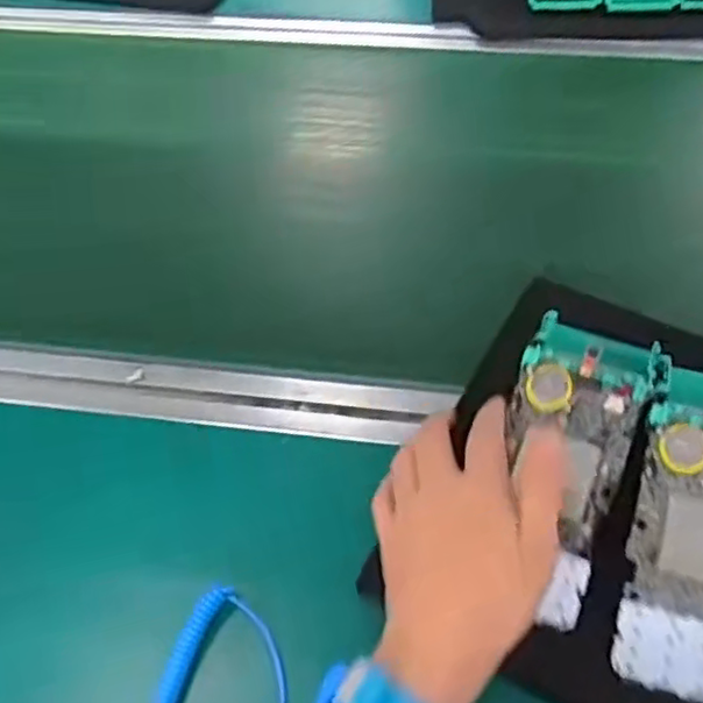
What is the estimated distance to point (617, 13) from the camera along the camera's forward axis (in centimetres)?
71.6

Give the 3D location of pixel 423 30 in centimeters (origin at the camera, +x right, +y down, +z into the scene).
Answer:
(7.3, -32.9, 77.0)

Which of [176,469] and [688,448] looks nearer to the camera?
[688,448]

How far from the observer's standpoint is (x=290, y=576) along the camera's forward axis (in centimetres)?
72.1

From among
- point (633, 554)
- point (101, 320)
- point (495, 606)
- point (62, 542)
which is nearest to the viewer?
point (495, 606)

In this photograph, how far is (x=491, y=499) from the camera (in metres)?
0.36

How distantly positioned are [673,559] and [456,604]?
11.8cm

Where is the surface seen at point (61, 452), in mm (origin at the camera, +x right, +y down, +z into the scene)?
(-271, 94, 725)

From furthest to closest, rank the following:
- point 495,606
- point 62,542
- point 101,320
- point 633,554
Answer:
point 101,320, point 62,542, point 633,554, point 495,606

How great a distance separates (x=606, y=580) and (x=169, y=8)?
717mm

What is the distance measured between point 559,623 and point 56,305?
593 millimetres

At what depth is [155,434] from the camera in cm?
73.3

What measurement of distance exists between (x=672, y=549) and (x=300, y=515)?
0.41 meters

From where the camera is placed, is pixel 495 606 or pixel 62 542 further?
pixel 62 542

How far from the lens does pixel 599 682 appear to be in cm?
36.9

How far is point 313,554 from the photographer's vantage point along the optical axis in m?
0.72

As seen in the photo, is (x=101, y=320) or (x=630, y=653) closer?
(x=630, y=653)

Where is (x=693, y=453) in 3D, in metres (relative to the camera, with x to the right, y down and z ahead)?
(0.177, 0.053, 0.391)

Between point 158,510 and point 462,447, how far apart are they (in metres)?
0.42

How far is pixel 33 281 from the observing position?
766 millimetres

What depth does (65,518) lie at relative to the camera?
0.72m

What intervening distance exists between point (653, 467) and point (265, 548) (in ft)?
1.40

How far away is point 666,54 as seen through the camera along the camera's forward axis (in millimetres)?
739
